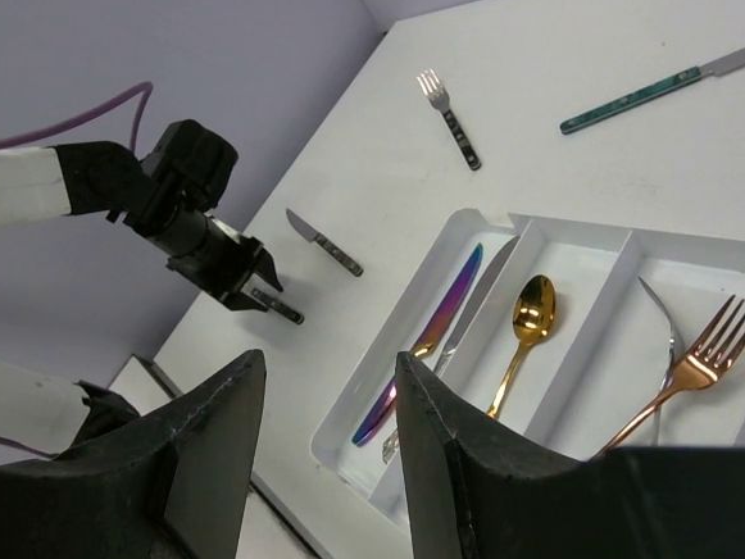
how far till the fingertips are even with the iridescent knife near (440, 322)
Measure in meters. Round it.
Close to 0.19 m.
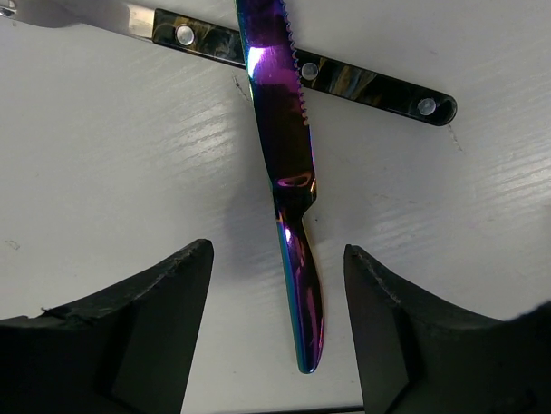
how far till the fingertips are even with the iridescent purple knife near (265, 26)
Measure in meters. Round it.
Close to 0.04 m.
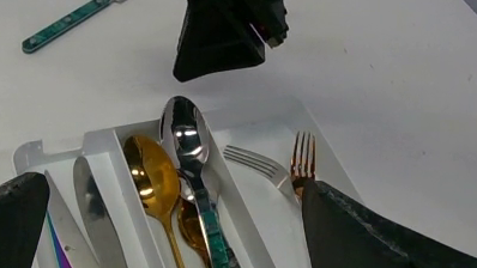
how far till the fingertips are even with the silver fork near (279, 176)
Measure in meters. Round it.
Close to 0.16 m.
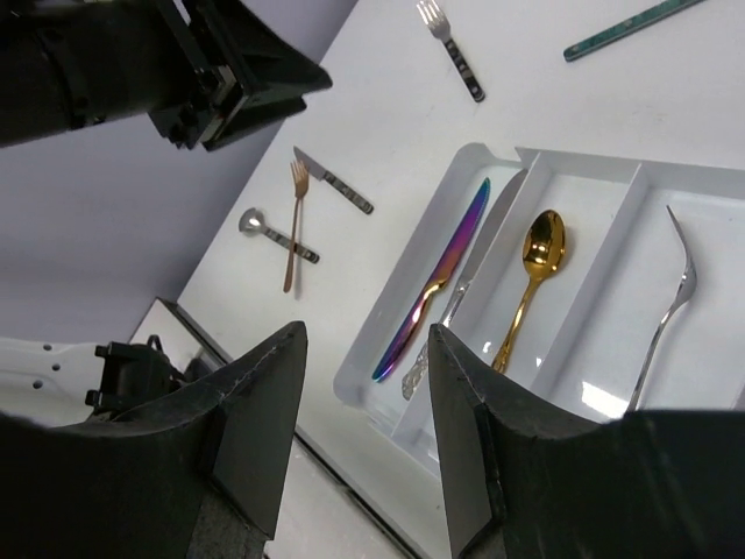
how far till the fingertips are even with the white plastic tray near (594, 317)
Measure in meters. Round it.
Close to 0.11 m.
